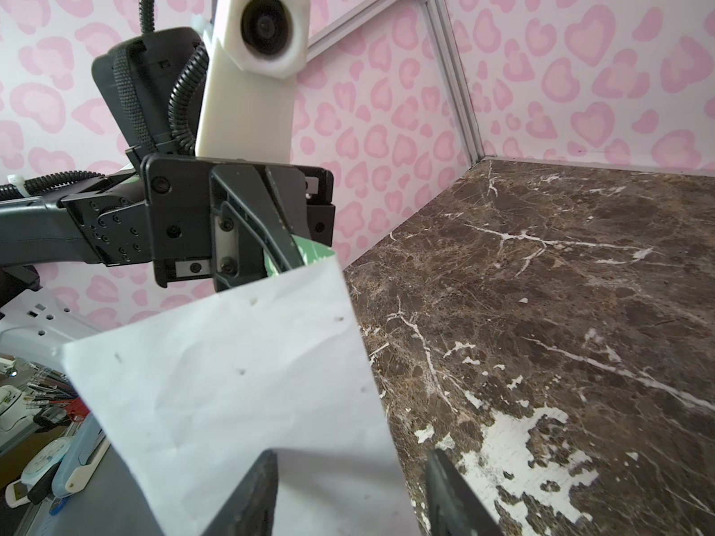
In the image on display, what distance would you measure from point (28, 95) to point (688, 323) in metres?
0.945

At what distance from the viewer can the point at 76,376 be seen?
77 millimetres

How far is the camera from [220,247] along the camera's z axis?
0.488ft

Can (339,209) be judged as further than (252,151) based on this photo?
Yes

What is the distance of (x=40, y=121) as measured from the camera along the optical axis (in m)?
0.496

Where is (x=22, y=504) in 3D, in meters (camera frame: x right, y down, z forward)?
(-0.689, 0.453, 0.593)

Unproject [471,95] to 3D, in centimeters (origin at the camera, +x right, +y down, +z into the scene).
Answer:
(27.5, -39.0, 73.6)

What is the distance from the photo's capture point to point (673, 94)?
1.408 feet

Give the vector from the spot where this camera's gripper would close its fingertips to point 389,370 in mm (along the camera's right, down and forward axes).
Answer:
(50, 90, 345)

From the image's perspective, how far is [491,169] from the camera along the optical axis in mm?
707

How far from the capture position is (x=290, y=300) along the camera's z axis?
79mm

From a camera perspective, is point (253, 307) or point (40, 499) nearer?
point (253, 307)

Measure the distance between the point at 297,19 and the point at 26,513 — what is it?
3.342 ft

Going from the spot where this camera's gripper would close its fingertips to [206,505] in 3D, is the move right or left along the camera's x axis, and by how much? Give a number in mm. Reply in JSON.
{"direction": "left", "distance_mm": 39}

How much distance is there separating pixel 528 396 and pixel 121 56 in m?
0.432

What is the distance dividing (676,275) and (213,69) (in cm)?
47.7

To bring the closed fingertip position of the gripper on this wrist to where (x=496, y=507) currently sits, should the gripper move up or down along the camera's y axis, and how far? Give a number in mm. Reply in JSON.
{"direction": "down", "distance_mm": 153}

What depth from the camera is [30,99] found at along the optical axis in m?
0.484

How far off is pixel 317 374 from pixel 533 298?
0.413 metres

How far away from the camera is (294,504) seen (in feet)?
0.285

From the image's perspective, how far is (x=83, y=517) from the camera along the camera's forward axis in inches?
20.64

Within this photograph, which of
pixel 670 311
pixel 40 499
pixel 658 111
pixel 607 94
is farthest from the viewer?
pixel 40 499

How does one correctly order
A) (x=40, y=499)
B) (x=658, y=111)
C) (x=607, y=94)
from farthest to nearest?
(x=40, y=499)
(x=607, y=94)
(x=658, y=111)

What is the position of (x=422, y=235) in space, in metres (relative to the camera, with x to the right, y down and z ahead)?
(0.139, -0.065, 0.650)

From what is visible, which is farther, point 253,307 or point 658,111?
point 658,111

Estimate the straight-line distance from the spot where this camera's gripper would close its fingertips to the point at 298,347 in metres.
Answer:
0.036

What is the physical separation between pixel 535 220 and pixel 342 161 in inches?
16.59
